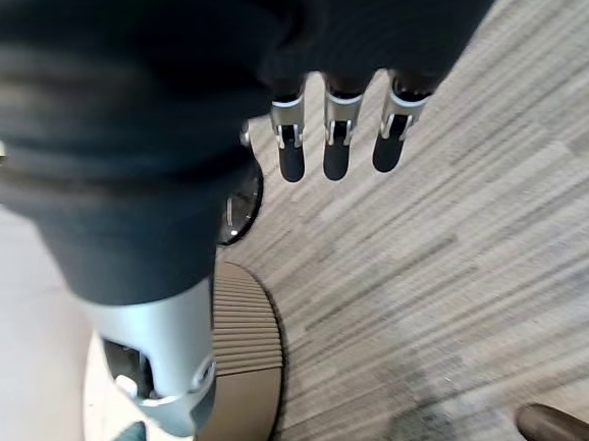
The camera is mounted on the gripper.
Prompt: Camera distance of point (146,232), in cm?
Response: 5.4 cm.

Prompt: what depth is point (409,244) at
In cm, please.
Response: 65.7 cm.

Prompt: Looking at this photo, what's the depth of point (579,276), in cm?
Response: 50.1 cm.

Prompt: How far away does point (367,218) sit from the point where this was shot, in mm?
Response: 727 mm.

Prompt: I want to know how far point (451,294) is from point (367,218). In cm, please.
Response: 22.9 cm.

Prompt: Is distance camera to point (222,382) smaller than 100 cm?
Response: Yes.

